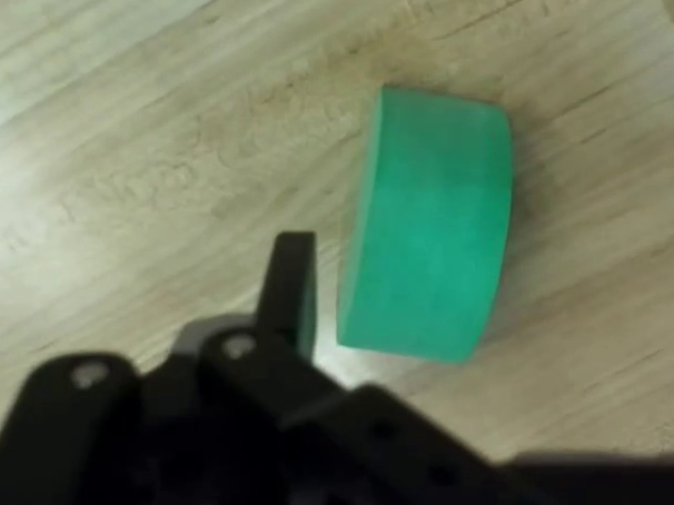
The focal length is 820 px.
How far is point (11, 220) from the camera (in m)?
0.27
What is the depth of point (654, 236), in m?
0.26
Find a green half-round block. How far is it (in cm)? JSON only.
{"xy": [427, 220], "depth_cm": 20.6}
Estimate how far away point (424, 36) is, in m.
0.25
